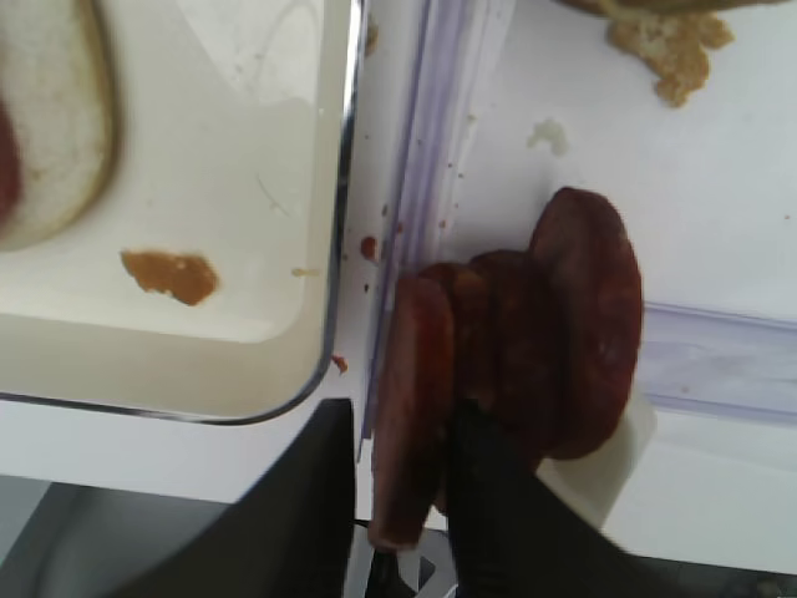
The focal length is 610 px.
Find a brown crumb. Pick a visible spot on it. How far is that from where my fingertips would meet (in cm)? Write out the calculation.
Where the fingertips would meet: pixel (400, 448), depth ≈ 11.9 cm
Brown crumb: pixel (168, 275), depth ≈ 17.0 cm
Forward = object depth - fingertip depth = 17.0 - 11.9 = 5.1 cm
Right of the fingertips ≈ -6.5 cm
Down from the fingertips ≈ -3.4 cm
Distance = sqrt(forward^2 + right^2 + down^2) = sqrt(5.1^2 + (-6.5)^2 + (-3.4)^2) = 8.9 cm
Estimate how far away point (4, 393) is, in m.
0.162
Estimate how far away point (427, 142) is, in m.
0.153
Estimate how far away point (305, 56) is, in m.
0.142
